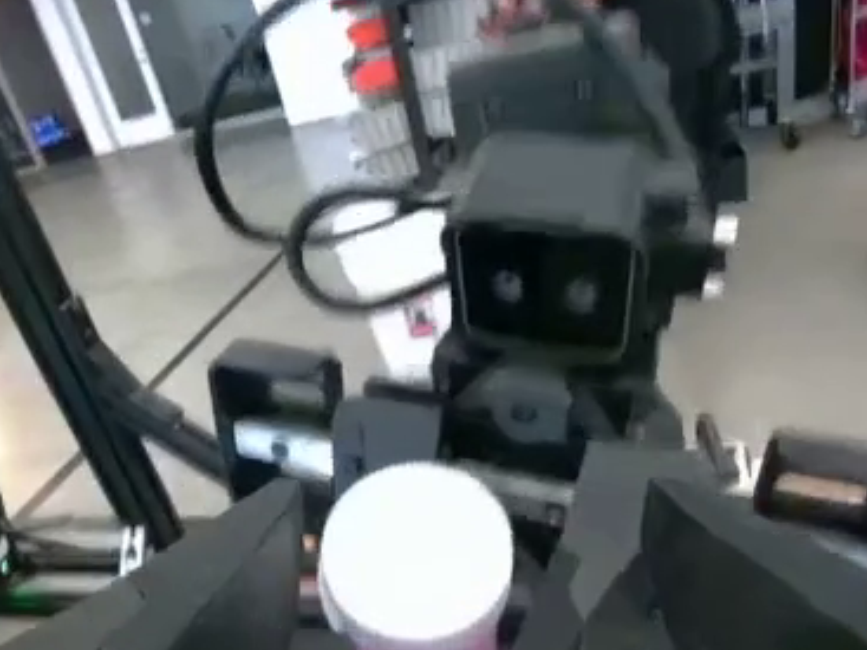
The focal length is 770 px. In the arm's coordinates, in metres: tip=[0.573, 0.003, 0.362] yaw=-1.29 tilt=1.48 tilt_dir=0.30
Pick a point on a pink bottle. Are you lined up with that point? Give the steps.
Pink bottle: pixel (419, 542)
Where the gripper would land if lowered vertically: (471, 507)
Error right in the picture ≈ -0.008 m
Error up in the picture ≈ -0.006 m
Picture right, in the arm's axes = (cos(yaw), sin(yaw)) = (cos(-1.29), sin(-1.29)) = (0.277, -0.961)
Picture up, in the arm's axes = (-sin(yaw), cos(yaw)) = (0.961, 0.277)
Move = error right × picture right + error up × picture up = -0.008 × (0.277, -0.961) + (-0.006) × (0.961, 0.277) = (-0.008, 0.006) m
Goal = tip + move = (0.573, 0.003) + (-0.008, 0.006) = (0.565, 0.009) m
Length of the move = √((-0.008)² + 0.006²) = 0.010 m
Lined up (within 0.02 m)? 0.010 < 0.02, so yes
